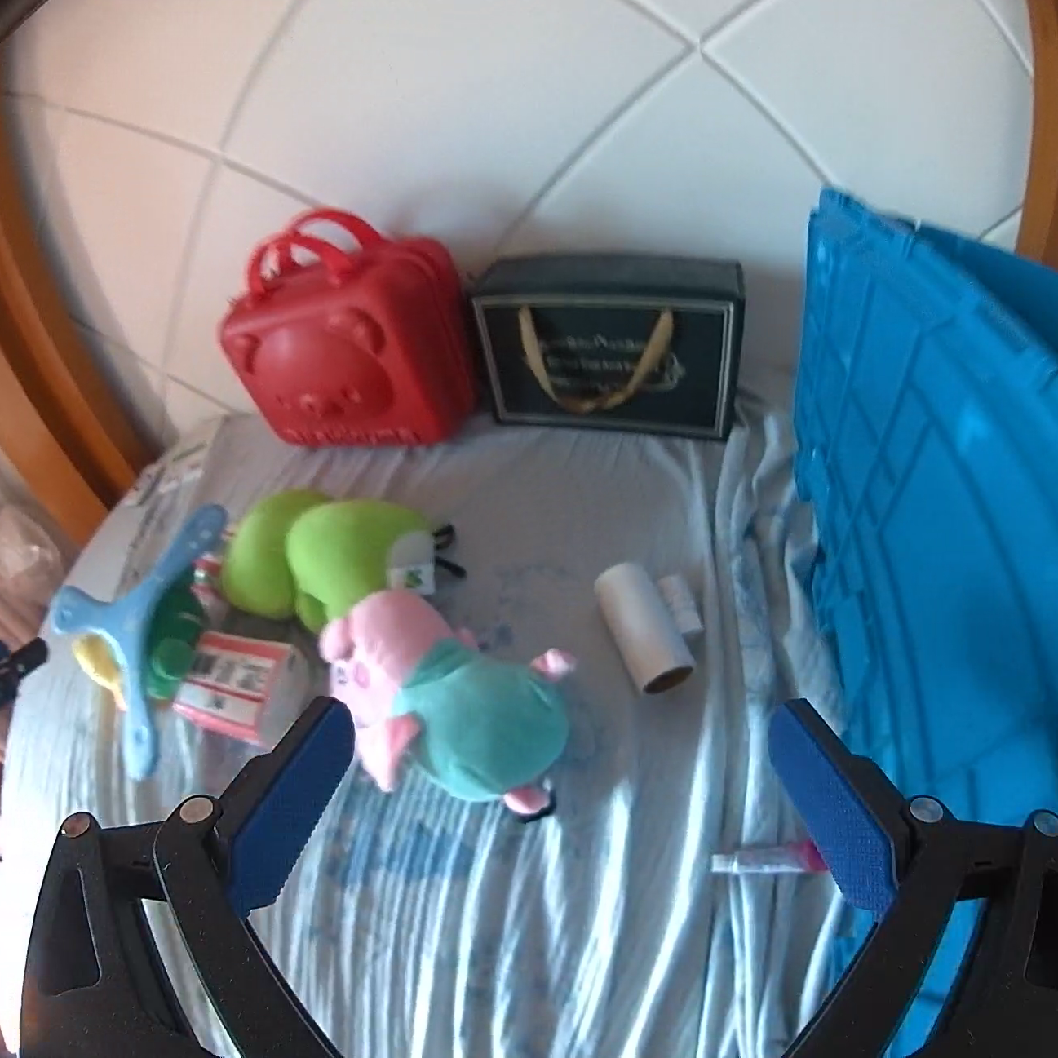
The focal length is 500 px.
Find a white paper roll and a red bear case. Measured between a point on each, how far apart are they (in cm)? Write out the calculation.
White paper roll: pixel (646, 626), depth ≈ 36.2 cm
Red bear case: pixel (344, 349), depth ≈ 44.5 cm
Gap across the image ≈ 38.3 cm
Depth gap = 44.5 − 36.2 = 8.3 cm
Distance = √(gap across the image² + depth gap²) = √(38.3² + 8.3²) = 39.2 cm
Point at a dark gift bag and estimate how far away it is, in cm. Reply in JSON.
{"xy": [613, 349], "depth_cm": 47.4}
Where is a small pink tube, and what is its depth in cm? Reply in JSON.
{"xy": [768, 859], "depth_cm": 26.6}
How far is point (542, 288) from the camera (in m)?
0.447
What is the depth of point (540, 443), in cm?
56.6
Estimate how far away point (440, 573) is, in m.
0.467
